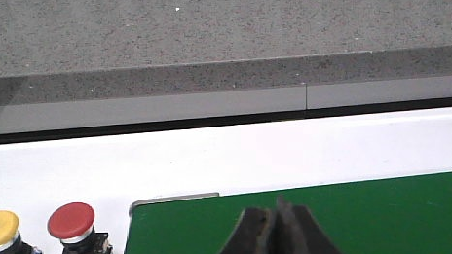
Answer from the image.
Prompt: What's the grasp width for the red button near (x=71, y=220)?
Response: Best guess: 1.5 in.

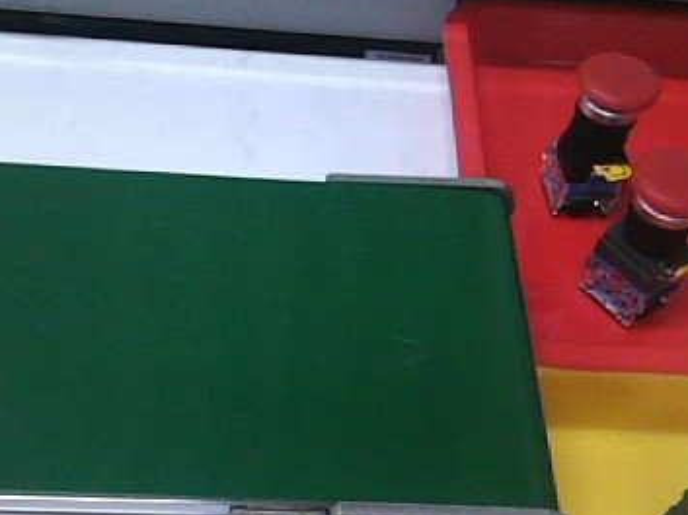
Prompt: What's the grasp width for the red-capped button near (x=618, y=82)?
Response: Best guess: 1.4 in.

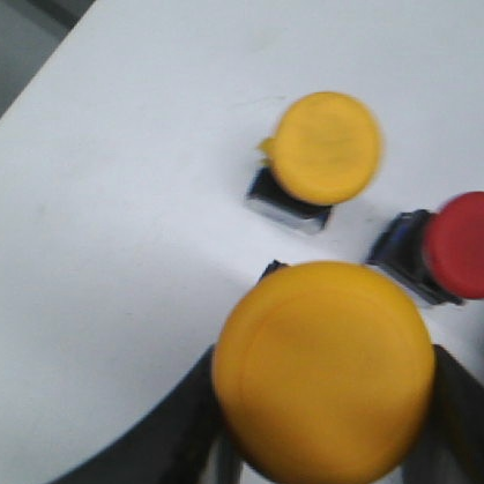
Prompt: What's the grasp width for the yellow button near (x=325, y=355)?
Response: Best guess: 1.6 in.

